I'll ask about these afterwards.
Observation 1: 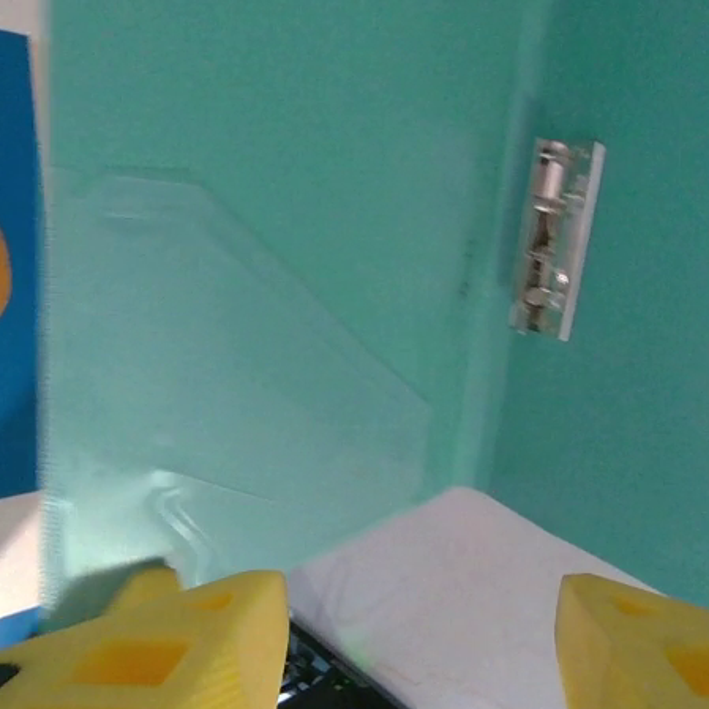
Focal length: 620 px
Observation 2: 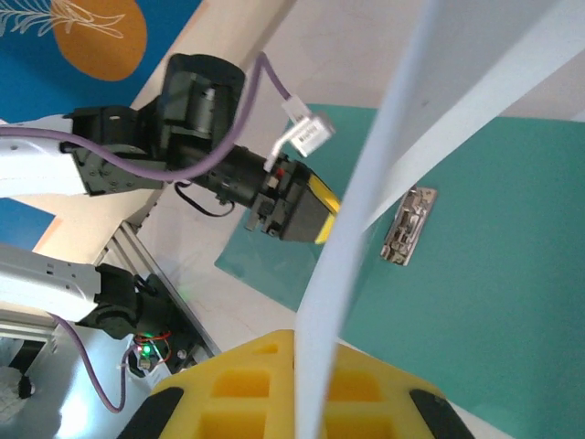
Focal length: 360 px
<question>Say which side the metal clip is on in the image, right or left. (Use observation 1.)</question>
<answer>Right</answer>
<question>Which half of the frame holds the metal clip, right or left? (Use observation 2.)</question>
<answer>Right</answer>
